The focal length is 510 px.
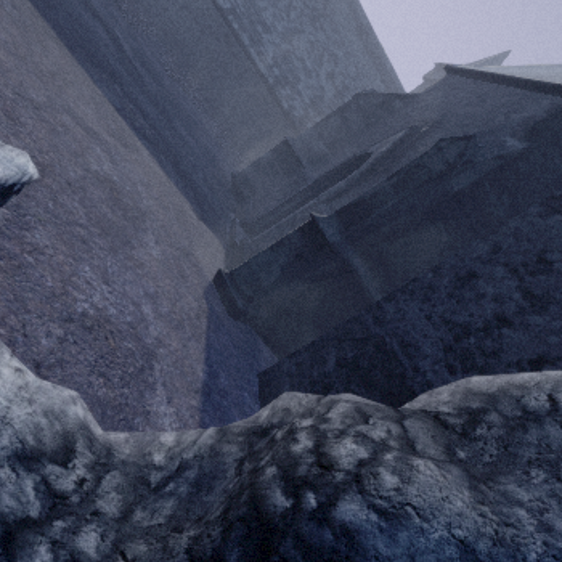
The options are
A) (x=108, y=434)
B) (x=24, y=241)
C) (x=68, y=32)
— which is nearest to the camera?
(x=108, y=434)

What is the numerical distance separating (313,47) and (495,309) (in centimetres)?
2126

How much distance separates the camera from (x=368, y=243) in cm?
1019

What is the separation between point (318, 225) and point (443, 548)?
8.30m

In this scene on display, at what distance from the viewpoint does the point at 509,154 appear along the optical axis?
31.2 ft

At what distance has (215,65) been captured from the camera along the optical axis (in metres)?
22.3

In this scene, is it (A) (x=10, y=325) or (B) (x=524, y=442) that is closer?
(B) (x=524, y=442)

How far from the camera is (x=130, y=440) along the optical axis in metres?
1.68

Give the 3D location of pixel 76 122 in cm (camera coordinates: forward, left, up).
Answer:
(855, 328, 254)

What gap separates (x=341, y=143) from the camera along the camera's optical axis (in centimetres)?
1588

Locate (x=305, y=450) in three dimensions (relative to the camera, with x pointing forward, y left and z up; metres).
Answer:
(1.27, -0.06, -0.42)

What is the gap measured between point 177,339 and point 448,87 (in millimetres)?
11241

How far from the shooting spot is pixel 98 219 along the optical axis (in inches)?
285

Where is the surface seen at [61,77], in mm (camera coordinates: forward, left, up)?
(9156, 3747, 3483)

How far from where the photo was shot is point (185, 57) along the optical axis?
22.1m

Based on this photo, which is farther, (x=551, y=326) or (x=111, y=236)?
(x=111, y=236)

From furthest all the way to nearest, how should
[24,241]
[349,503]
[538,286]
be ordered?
[538,286] > [24,241] > [349,503]

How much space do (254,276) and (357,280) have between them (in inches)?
86.2

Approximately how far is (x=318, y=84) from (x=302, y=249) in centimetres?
1767

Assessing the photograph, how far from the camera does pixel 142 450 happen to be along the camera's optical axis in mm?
1636

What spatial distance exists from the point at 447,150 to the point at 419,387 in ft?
14.8

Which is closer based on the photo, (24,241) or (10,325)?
(10,325)

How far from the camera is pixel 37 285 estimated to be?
518cm
